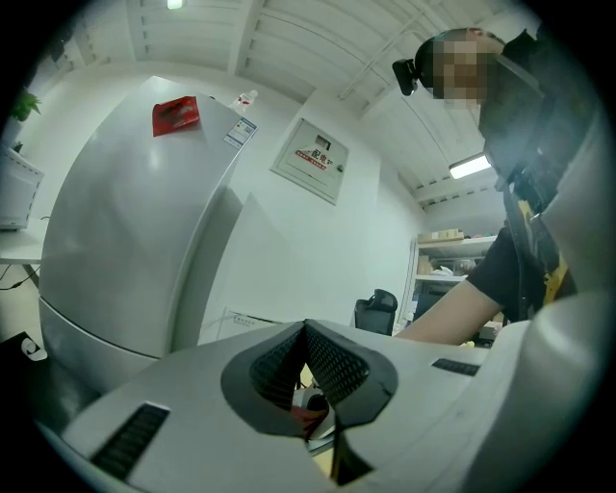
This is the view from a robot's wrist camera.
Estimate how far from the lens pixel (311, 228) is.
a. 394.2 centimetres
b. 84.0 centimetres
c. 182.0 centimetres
b

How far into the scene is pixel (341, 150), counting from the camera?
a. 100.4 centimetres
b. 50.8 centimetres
a

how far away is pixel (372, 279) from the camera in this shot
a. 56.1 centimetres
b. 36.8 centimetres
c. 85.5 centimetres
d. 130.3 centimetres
d

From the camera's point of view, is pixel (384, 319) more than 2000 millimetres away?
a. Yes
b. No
b

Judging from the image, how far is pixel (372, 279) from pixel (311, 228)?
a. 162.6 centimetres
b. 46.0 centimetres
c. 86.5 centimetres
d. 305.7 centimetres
c

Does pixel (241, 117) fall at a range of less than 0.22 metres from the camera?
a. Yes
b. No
b

